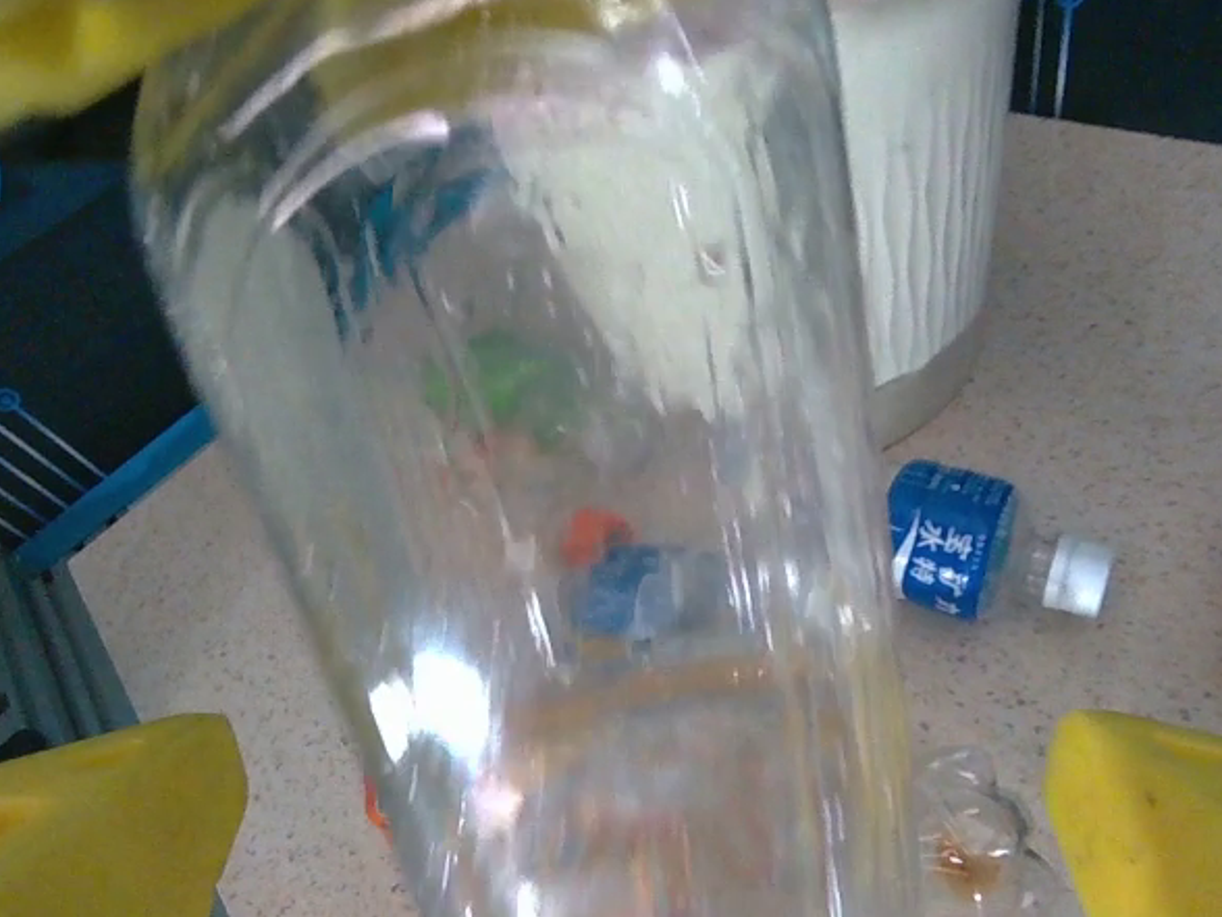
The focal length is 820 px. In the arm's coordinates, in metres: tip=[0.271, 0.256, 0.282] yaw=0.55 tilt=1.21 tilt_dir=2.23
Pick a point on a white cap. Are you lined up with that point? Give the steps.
White cap: pixel (1079, 566)
Where the gripper would land if it went straight down: below the picture
Offset right in the picture ≈ 0.119 m
Offset up in the picture ≈ 0.146 m
Picture right, in the arm's axes = (cos(yaw), sin(yaw)) = (cos(0.55), sin(0.55)) = (0.853, 0.523)
Picture up, in the arm's axes = (-sin(yaw), cos(yaw)) = (-0.523, 0.853)
Move = offset right · picture right + offset up · picture up = 0.119 · (0.853, 0.523) + 0.146 · (-0.523, 0.853) = (0.025, 0.187) m
Goal = tip + move = (0.271, 0.256) + (0.025, 0.187) = (0.296, 0.443) m
Distance to move = √(0.025² + 0.187²) = 0.189 m
Lined up (within 0.02 m)? 0.189 ≥ 0.02, so no
